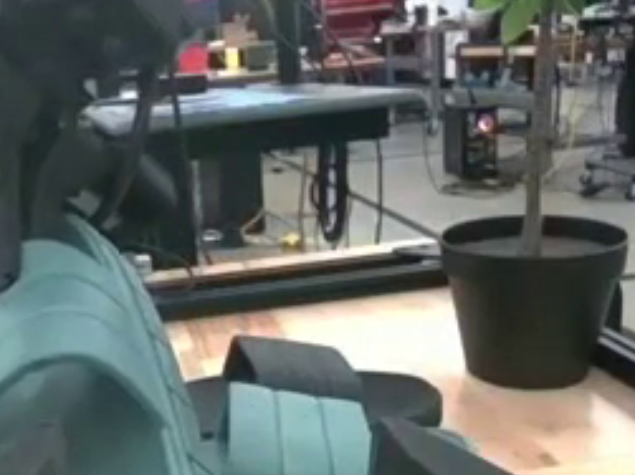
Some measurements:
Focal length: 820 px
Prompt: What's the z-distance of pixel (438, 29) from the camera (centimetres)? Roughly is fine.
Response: 455 cm

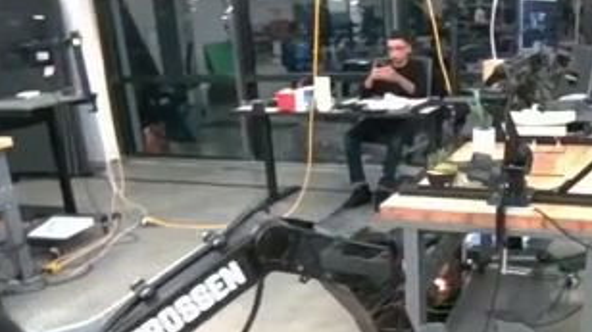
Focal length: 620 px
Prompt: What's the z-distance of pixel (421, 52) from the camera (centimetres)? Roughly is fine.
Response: 456 cm

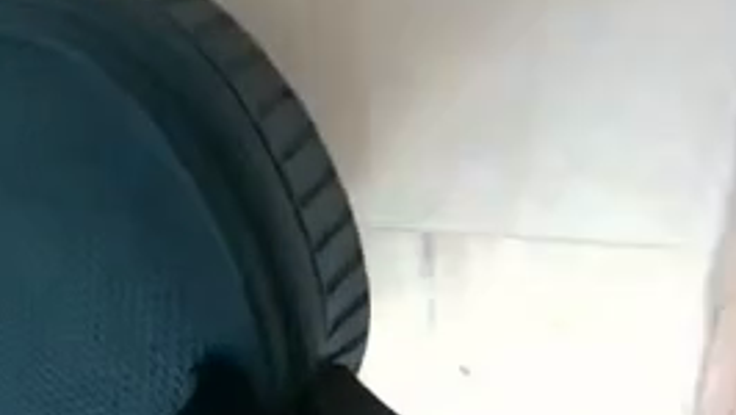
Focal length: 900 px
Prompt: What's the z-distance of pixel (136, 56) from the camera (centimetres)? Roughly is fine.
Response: 10 cm

